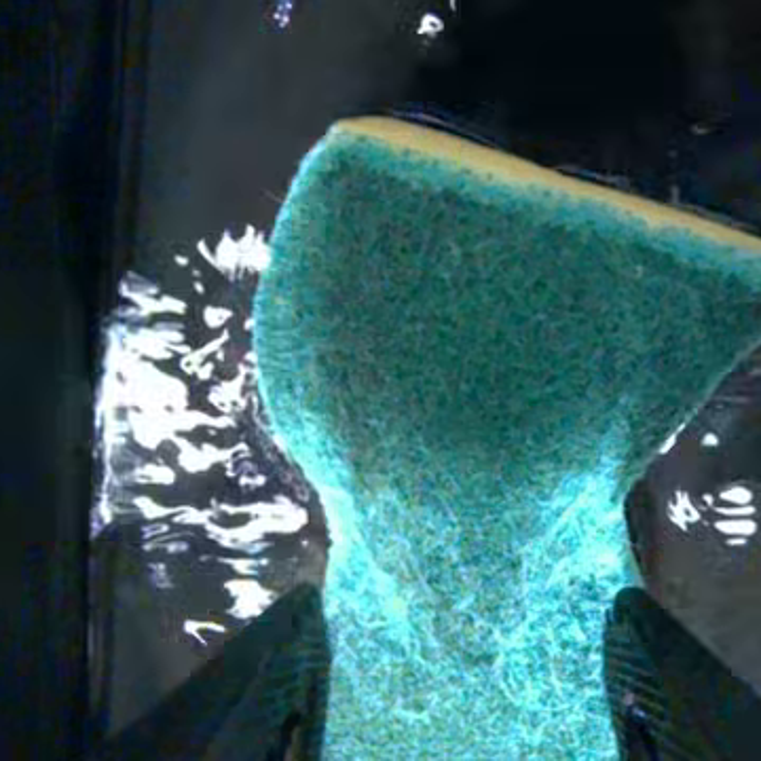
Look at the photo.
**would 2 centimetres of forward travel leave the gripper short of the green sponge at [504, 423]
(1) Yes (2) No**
2

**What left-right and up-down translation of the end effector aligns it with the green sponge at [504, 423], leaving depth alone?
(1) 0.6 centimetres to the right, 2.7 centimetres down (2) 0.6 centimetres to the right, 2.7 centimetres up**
2

